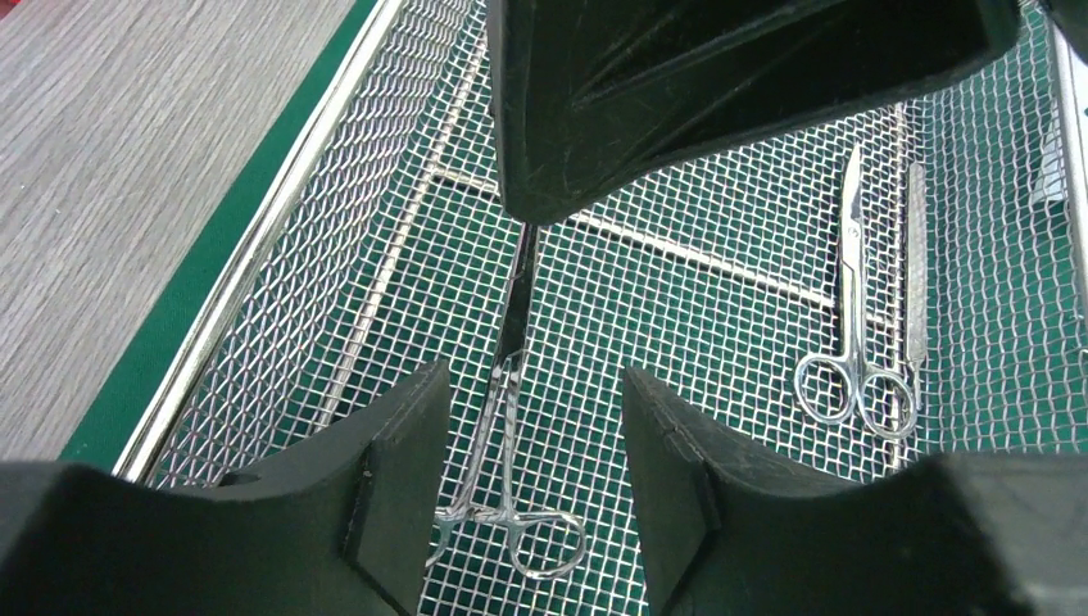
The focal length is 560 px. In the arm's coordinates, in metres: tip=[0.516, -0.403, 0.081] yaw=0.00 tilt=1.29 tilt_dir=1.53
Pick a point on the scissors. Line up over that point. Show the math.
Scissors: at (858, 375)
Where the gripper would land: (517, 418)
Error right in the image ≈ 0.138 m
Error up in the image ≈ 0.022 m
Image right, in the arm's axes = (cos(yaw), sin(yaw)) = (cos(0.00), sin(0.00)) = (1.000, 0.000)
Image up, in the arm's axes = (-sin(yaw), cos(yaw)) = (0.000, 1.000)
Move = error right · image right + error up · image up = 0.138 · (1.000, 0.000) + 0.022 · (0.000, 1.000) = (0.138, 0.022) m
Target = tip + move = (0.516, -0.403) + (0.138, 0.022) = (0.654, -0.381) m
Length of the move = √(0.138² + 0.022²) = 0.140 m
Lined up before moving (within 0.02 m)? 0.140 ≥ 0.02, so no
